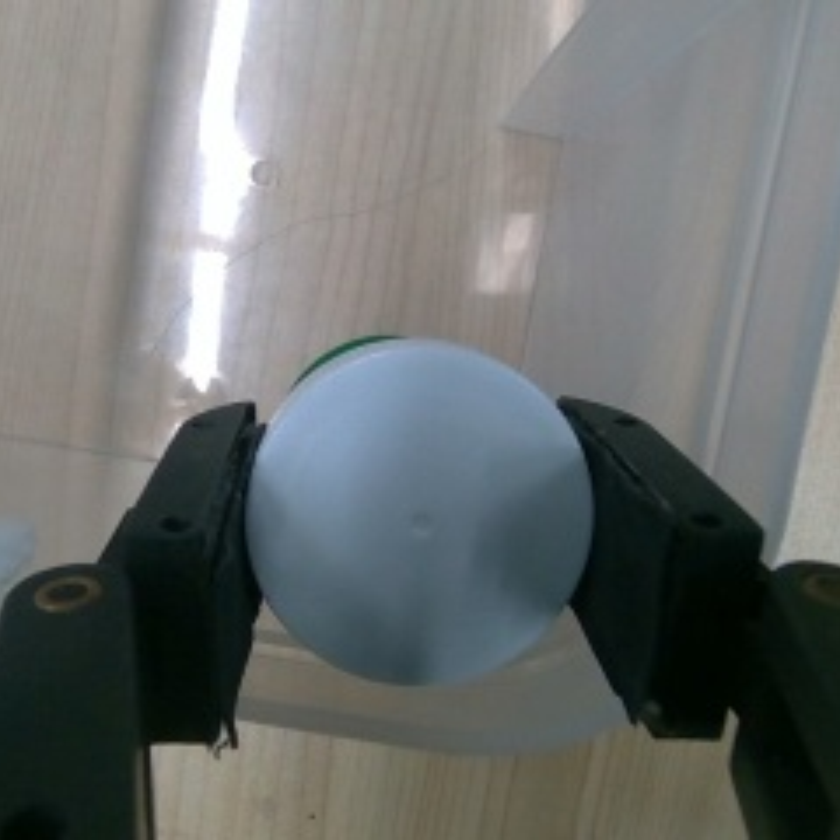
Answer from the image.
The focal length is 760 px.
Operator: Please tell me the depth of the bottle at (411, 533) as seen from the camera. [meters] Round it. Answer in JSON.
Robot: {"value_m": 0.09}
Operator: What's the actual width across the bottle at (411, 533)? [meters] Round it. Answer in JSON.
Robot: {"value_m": 0.04}
